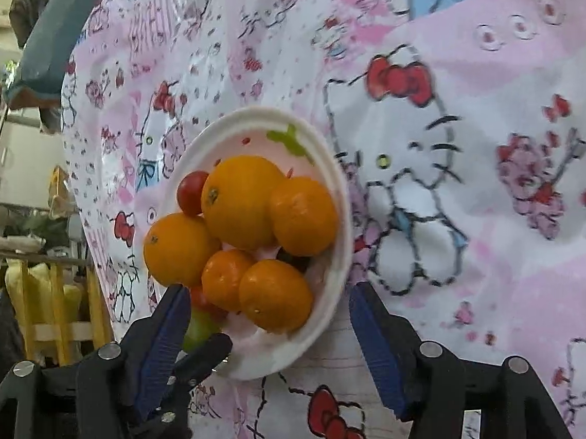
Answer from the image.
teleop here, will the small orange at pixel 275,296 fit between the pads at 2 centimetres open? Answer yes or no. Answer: no
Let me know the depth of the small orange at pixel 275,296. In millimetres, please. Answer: roughly 169 millimetres
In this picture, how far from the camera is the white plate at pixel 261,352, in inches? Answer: roughly 7.6 inches
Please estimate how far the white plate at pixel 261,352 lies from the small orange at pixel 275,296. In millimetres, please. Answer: roughly 54 millimetres
